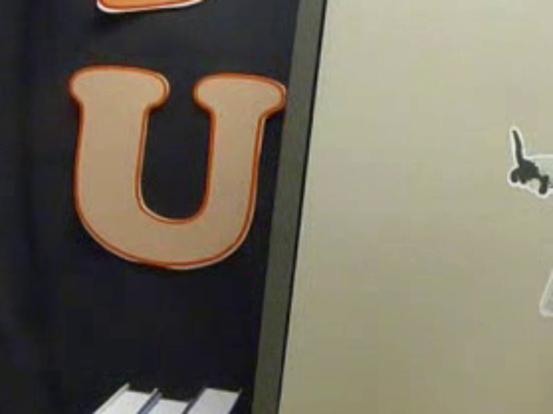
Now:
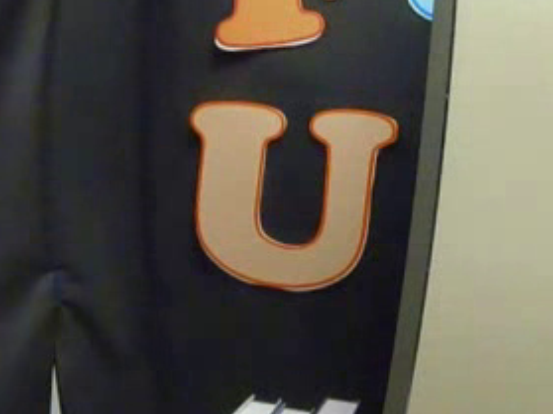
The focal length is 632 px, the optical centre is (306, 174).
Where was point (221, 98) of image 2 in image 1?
[101, 62]
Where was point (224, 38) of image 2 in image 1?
[107, 0]
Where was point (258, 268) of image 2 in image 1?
[140, 245]
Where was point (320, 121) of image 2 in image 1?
[204, 87]
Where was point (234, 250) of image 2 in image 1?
[116, 226]
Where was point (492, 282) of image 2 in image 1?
[372, 260]
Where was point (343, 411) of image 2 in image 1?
[222, 402]
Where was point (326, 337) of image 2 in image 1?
[213, 319]
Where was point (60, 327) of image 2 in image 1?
out of view
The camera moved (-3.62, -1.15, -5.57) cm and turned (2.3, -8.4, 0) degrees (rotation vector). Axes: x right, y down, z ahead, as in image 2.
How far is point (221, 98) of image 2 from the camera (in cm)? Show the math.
Same point in image 1: (101, 62)
Lens distortion: too large to triangulate
Estimated depth ≈ 103.5 cm
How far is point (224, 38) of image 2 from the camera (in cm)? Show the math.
Same point in image 1: (107, 0)
Lens distortion: too large to triangulate
Estimated depth ≈ 103.7 cm
